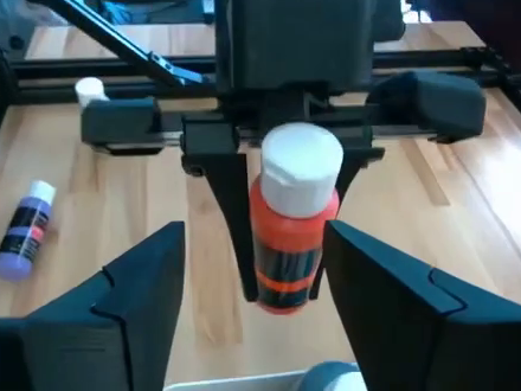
Query: In this image, would the purple bottle at x=11, y=264 be right or left of the orange paint bottle at x=293, y=191?
Result: left
Query: relative to the camera, is the orange paint bottle at x=293, y=191 farther or closer than the purple bottle at x=11, y=264?
Result: closer
Query: Check this for me: is the purple bottle at x=11, y=264 wider than 7 centimeters? Return a boolean.
Result: false
Query: Does the purple bottle at x=11, y=264 need to move down or up in the image so that it reaches the orange paint bottle at x=293, y=191?
Result: up
